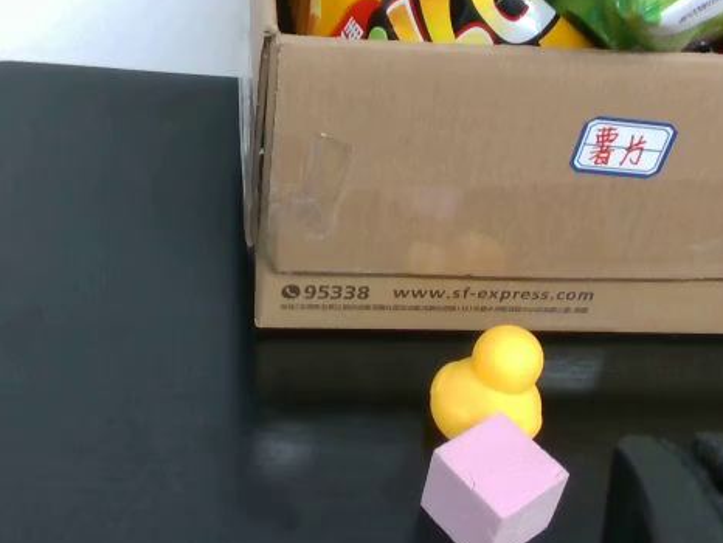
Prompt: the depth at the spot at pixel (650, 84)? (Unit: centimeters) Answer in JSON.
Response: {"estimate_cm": 36.2}

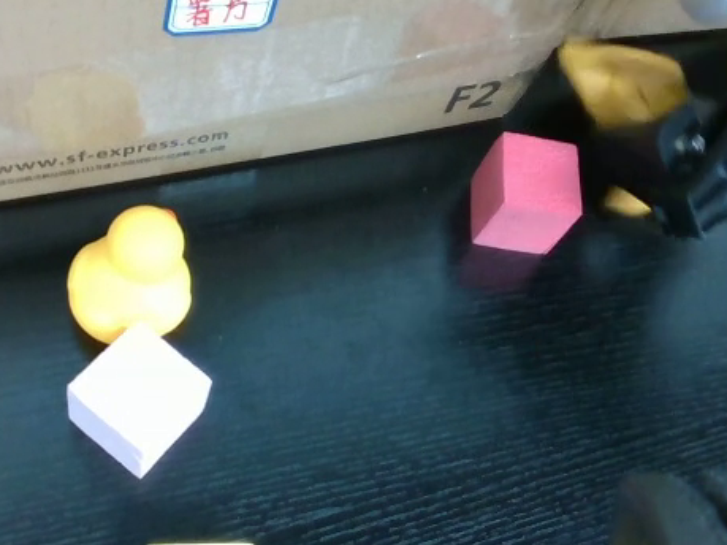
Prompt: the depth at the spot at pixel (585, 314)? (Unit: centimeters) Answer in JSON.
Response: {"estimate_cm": 44.5}

